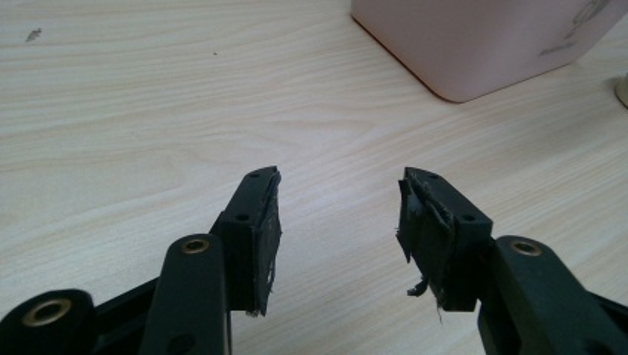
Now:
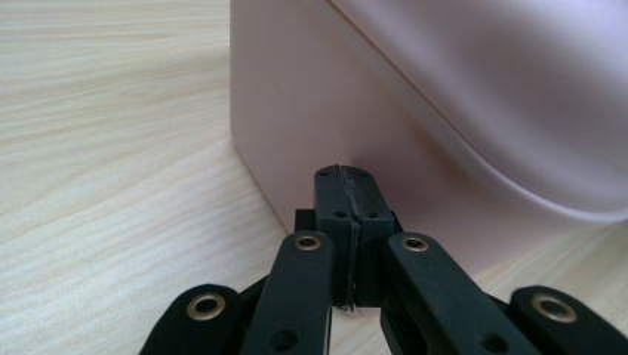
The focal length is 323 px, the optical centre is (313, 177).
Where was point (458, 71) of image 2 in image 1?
out of view
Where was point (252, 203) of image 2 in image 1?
[366, 50]
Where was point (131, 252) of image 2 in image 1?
[296, 63]
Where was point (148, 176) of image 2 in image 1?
[296, 30]
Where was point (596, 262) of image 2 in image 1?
[624, 111]
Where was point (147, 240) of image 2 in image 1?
[304, 59]
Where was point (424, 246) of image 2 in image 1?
on the gripper
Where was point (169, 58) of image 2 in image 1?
out of view
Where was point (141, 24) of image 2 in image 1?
out of view
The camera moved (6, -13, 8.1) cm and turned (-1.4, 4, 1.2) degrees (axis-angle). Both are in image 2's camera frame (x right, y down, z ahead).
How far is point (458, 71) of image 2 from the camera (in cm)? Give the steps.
Same point in image 1: out of view, so can't triangulate
Depth by eye ≈ 6.6 cm
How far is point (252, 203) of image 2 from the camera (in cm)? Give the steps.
Same point in image 1: (366, 50)
Lens distortion: small
With the camera's turn undone = (366, 50) rotated by (1.4, -4, -1.2) degrees = (341, 41)
Disparity in y = 41 - 203 = -162 px
Pixels from centre = 41 - 177 = -136 px
Depth = (focal length · move down - pixels from centre · move ahead) / disparity = (323 · (-13) - (-136) · 8.1) / (-162) = (-4199 - (-1101.6)) / (-162) = -3097.4 / (-162) = 19.1 cm
